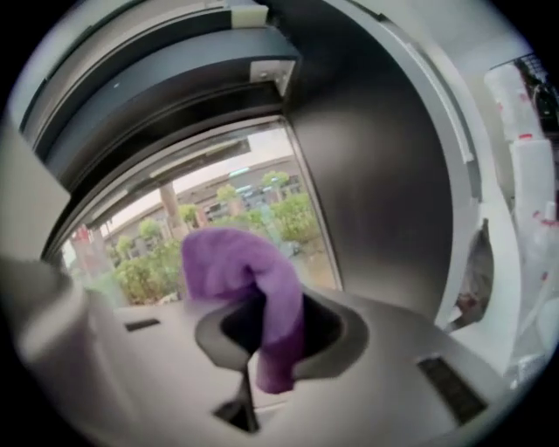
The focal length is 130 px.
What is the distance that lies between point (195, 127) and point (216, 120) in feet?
0.07

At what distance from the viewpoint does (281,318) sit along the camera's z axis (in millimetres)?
73

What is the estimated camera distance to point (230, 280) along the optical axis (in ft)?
0.28

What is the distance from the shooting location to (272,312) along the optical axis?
0.246 ft

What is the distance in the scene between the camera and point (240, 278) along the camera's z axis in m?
0.09

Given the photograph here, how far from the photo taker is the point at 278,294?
2.98 inches

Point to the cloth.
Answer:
(237, 263)

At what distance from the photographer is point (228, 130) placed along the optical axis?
123mm

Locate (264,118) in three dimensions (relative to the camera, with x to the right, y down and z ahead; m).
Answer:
(-0.020, -0.118, 0.128)

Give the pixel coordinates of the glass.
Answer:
[218,219]

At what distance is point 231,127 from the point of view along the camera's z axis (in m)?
0.12

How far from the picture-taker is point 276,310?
7.4 cm

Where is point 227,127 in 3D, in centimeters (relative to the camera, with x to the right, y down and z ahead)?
(-5.9, -10.3, 12.0)
